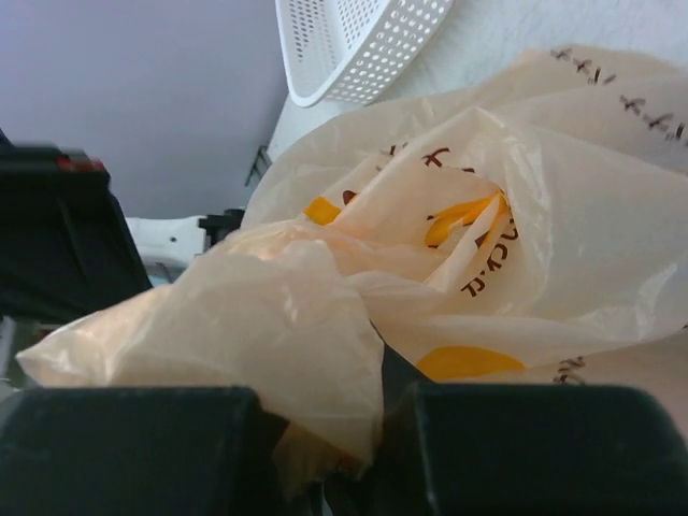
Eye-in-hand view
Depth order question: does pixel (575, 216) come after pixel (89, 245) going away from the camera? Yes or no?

No

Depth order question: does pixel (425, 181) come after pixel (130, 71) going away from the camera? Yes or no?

No

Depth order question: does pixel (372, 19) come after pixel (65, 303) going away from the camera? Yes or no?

Yes

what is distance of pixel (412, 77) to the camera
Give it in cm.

46.7 cm from the camera.

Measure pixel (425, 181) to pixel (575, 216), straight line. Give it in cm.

My estimate is 5.1 cm.

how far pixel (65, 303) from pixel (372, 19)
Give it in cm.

About 35.1 cm.

